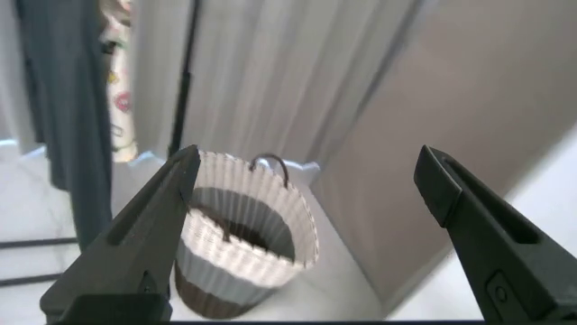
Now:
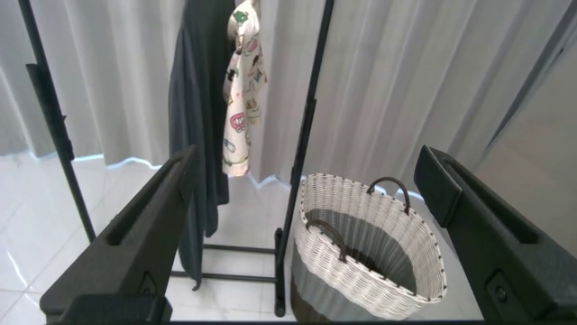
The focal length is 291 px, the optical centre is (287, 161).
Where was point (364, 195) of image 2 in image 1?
[246, 172]
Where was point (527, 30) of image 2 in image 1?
[383, 20]
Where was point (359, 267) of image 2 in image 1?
[242, 246]
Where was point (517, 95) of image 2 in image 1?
[375, 76]
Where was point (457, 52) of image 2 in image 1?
[330, 33]
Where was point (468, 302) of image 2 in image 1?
[336, 255]
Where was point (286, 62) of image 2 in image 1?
[157, 23]
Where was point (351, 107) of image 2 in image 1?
[232, 79]
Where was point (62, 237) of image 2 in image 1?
out of view
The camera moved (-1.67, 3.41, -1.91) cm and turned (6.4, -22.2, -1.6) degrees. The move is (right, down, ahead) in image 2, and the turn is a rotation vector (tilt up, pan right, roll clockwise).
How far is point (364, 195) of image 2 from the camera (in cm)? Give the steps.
In image 1: (246, 172)
Lens distortion: small
Corrected for the turn = (246, 172) rotated by (-6.4, 22.2, 1.6) degrees = (360, 206)
Disparity in y = 206 − 195 = 11 px
Pixels from centre = 206 − 161 = 45 px
Depth = (focal length × move down − pixels from centre × move ahead) / disparity = (291 × 3.41 − 45 × (-1.91)) / 11 = (992.31 − (-85.95)) / 11 = 1078.26 / 11 = 98.0 cm
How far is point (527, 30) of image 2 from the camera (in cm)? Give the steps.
In image 1: (383, 20)
Lens distortion: small
Corrected for the turn = (383, 20) rotated by (-6.4, 22.2, 1.6) degrees = (530, 35)
Disparity in y = 35 − 30 = 5 px, too small to triangulate
Depth by eye ≈ 127.0 cm
